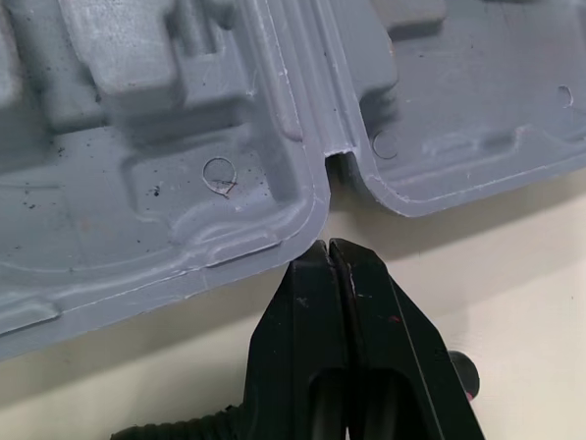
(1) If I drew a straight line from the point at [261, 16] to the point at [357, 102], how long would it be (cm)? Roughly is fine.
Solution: I'd say 3 centimetres.
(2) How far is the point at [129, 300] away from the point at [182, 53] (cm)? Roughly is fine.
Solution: roughly 5 centimetres
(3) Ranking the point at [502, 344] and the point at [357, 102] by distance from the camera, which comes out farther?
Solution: The point at [502, 344] lies farther out.
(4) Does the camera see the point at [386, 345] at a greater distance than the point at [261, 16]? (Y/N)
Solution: N
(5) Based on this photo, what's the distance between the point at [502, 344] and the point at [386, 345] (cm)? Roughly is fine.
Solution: It's about 8 centimetres.
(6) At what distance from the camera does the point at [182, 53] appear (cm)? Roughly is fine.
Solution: 9 centimetres or so.
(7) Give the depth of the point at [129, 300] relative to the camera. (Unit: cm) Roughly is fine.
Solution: Around 8 centimetres.
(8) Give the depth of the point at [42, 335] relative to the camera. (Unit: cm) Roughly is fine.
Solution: 7 centimetres or so.
